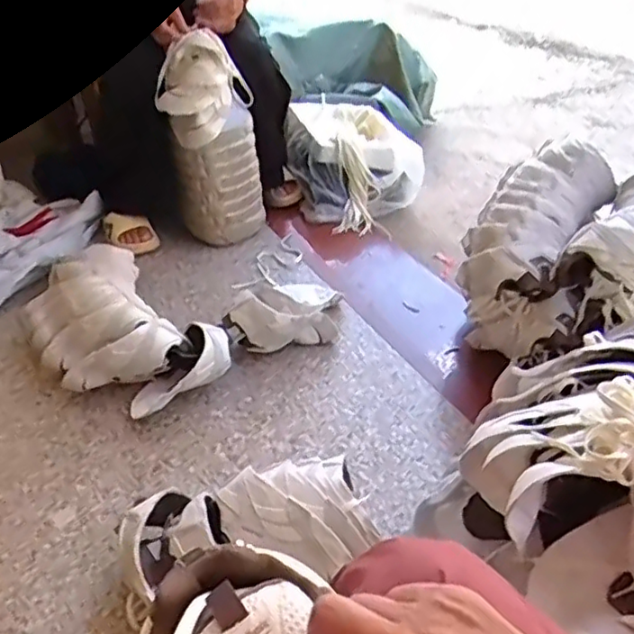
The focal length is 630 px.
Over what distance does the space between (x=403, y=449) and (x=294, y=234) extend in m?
0.686

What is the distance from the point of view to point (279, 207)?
1.645m

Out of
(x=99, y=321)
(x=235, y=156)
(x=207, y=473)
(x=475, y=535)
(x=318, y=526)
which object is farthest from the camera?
(x=235, y=156)

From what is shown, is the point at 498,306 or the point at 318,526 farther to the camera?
the point at 498,306

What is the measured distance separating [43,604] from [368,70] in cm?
181.4

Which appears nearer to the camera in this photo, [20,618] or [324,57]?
[20,618]

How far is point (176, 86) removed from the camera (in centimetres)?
126.3

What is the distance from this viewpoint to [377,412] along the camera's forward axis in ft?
3.593

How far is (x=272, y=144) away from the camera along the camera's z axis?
152.5cm

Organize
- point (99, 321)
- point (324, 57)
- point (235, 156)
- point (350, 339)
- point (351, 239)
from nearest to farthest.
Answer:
point (99, 321) < point (350, 339) < point (235, 156) < point (351, 239) < point (324, 57)

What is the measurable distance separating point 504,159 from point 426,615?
211.0 centimetres

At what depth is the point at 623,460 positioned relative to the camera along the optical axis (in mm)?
568

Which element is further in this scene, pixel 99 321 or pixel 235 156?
pixel 235 156

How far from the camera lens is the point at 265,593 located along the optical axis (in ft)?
1.089

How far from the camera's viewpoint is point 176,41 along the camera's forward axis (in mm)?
1270

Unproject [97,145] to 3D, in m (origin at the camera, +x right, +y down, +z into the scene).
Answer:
(-0.583, -0.456, 1.677)

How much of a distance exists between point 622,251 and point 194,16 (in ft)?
3.179

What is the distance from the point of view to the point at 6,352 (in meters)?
1.225

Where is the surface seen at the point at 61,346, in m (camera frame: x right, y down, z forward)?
(-0.447, 0.051, 1.103)

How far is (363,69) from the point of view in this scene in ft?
6.840

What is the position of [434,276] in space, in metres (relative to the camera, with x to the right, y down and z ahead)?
(0.267, -0.091, 1.433)

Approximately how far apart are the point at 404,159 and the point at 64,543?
1.142 meters

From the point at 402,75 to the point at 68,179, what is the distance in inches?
41.96
